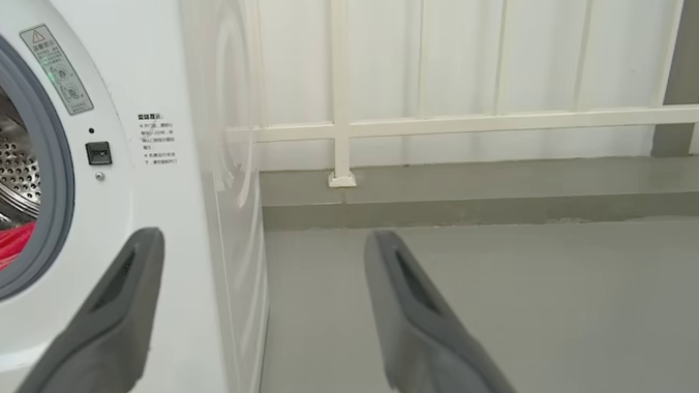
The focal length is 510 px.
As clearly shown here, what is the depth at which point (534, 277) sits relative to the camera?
1.170 metres

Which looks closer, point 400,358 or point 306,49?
point 400,358

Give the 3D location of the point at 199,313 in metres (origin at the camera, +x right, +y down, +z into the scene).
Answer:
(-0.152, 0.120, 0.496)

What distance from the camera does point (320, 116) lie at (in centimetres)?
151.7

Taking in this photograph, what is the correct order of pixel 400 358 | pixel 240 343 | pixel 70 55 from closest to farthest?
pixel 400 358
pixel 70 55
pixel 240 343

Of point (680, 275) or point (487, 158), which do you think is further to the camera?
point (487, 158)

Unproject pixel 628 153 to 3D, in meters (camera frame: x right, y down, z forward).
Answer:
(0.818, -0.127, 1.688)

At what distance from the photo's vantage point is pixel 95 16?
38.4 cm

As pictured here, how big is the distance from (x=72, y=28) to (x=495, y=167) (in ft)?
4.596

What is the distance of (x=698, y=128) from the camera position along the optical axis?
163.2 centimetres

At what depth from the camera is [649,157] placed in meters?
1.663

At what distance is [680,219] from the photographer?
143.4 centimetres

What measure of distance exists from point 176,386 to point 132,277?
0.504 metres

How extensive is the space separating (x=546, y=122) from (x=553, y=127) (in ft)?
0.086

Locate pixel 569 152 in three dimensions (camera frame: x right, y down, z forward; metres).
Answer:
(0.647, -0.131, 1.674)

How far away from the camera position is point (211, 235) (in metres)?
0.476

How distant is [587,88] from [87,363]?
5.472 feet

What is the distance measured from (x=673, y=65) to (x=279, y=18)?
107.5 centimetres

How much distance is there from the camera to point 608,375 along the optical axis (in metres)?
0.890

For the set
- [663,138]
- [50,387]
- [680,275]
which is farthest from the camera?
[663,138]

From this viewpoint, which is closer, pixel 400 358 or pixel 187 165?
pixel 400 358

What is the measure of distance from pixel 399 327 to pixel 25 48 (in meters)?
0.457

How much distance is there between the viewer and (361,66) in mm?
1503
